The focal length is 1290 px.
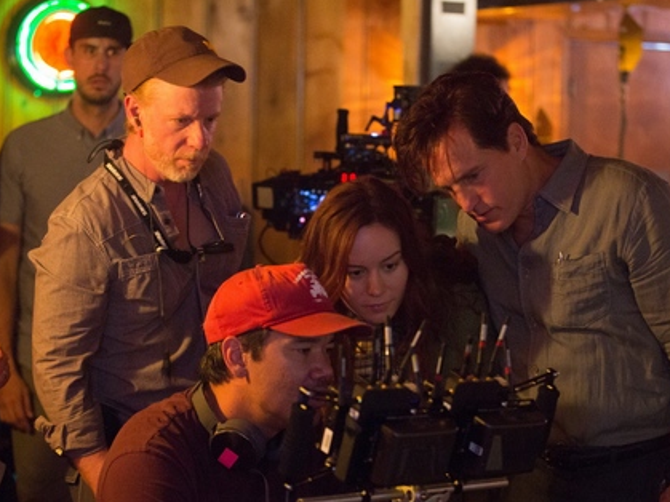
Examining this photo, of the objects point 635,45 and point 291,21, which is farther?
point 635,45

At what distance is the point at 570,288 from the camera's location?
246 centimetres

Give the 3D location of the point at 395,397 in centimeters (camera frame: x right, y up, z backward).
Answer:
(9, -21, -187)

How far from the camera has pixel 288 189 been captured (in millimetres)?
3958

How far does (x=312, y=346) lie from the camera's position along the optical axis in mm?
2237

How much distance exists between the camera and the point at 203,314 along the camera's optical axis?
285 centimetres

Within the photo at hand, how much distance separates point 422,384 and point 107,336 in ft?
3.28

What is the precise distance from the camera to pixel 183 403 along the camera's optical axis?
2.22m

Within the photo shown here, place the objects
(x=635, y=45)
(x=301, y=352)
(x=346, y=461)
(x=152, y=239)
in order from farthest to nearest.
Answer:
(x=635, y=45) → (x=152, y=239) → (x=301, y=352) → (x=346, y=461)

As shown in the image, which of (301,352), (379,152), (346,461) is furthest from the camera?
(379,152)

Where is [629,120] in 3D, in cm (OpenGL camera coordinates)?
(167, 74, -731)

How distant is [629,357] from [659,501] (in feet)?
0.94

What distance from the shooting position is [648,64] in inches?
291

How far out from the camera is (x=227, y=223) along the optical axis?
297 cm

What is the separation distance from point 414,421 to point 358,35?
183 inches

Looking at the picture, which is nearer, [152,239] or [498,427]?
[498,427]

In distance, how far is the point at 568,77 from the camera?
7085 millimetres

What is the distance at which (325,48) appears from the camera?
5.65 metres

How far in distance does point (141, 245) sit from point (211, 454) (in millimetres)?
710

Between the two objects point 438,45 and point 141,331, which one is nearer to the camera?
point 141,331

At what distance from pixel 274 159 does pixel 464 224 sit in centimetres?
290

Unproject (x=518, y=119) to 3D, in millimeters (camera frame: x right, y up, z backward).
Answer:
(359, 258, -2514)

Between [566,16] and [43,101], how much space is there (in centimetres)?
302
